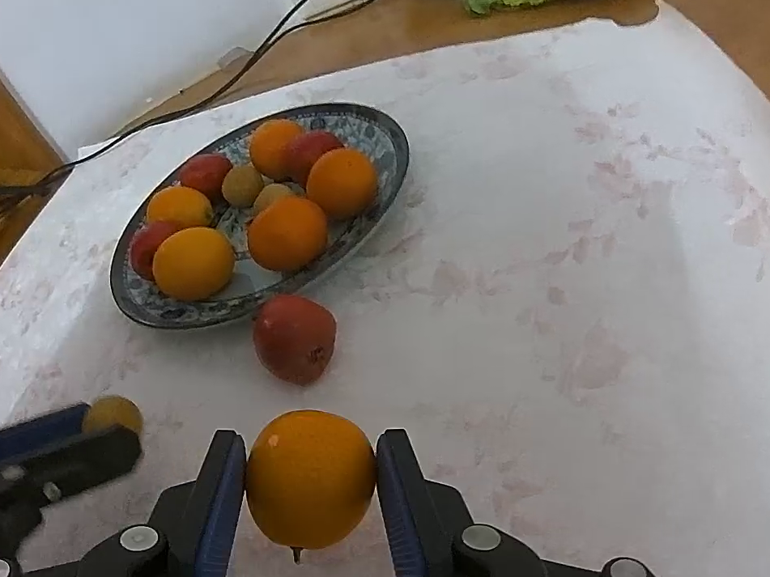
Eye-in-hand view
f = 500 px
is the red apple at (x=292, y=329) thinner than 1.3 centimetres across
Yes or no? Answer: no
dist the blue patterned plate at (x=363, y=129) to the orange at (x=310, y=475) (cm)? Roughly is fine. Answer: Somewhere around 22 centimetres.
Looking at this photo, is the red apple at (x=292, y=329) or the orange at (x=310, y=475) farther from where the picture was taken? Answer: I think the red apple.
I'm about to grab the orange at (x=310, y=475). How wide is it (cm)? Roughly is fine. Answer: That'd be about 3 centimetres.
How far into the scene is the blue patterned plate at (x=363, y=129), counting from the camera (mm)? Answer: 269 millimetres, roughly.
